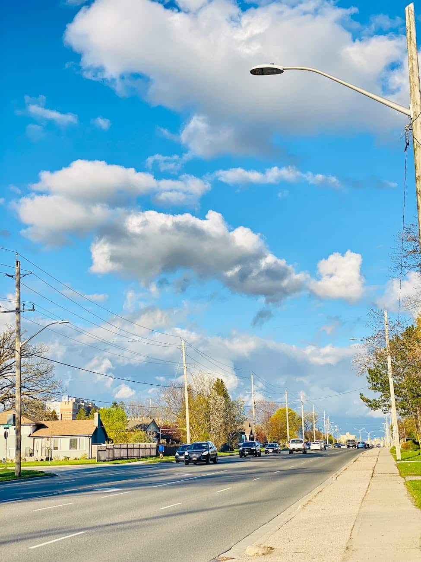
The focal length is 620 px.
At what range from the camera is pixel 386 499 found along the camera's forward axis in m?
17.0

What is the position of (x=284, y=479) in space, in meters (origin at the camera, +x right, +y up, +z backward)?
(3.38, -9.01, -28.27)

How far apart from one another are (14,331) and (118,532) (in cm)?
4591

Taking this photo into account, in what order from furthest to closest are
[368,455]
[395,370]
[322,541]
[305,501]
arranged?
[368,455]
[395,370]
[305,501]
[322,541]

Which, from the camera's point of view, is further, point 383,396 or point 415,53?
point 383,396

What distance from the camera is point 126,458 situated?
2616 inches

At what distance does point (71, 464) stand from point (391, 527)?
165 feet

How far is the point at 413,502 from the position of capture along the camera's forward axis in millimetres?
15992

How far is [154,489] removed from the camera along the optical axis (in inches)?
918

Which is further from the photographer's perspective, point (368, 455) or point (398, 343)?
point (368, 455)

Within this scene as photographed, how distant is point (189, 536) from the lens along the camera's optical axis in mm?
12227

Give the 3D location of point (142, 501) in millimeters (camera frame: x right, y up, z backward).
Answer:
(-2062, -6691, -18891)

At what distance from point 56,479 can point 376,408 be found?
46.1 m

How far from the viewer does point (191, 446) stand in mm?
46125

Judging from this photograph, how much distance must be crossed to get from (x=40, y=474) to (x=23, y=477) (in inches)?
71.1

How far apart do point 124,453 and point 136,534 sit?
56.0 meters

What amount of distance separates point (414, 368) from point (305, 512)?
21084mm

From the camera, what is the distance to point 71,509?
16.8 m

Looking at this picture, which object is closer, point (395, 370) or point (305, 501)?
point (305, 501)

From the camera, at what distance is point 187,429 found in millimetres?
63656

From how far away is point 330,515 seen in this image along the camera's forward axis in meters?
14.3

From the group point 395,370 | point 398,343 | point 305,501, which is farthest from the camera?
point 395,370

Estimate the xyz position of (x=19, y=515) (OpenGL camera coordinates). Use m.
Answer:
(-4.81, -5.89, -15.65)
